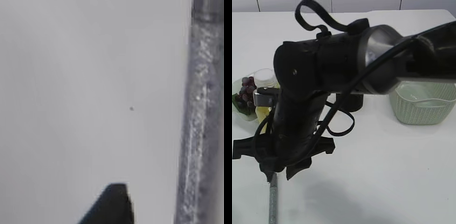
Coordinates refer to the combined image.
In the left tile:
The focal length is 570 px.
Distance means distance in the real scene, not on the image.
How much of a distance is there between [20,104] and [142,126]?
0.056 metres

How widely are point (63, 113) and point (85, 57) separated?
0.088 feet

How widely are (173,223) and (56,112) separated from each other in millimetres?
66

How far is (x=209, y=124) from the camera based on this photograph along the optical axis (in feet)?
0.658

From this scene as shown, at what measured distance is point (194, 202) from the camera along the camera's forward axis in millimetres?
210

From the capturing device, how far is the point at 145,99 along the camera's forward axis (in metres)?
0.222

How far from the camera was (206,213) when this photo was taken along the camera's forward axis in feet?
0.711

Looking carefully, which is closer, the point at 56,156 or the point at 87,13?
the point at 87,13

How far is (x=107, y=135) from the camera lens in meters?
0.234

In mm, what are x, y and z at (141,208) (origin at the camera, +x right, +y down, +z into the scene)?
(12, 39, 236)

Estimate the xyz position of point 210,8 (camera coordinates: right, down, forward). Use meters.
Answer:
(0.033, -0.034, 0.187)

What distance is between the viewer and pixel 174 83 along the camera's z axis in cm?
21.4

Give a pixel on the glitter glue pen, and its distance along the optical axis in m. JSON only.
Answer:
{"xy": [204, 100], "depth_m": 0.198}

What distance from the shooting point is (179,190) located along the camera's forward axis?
21.3 cm

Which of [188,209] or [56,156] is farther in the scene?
[56,156]

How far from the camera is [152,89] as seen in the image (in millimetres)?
219

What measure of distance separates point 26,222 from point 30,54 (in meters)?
0.077
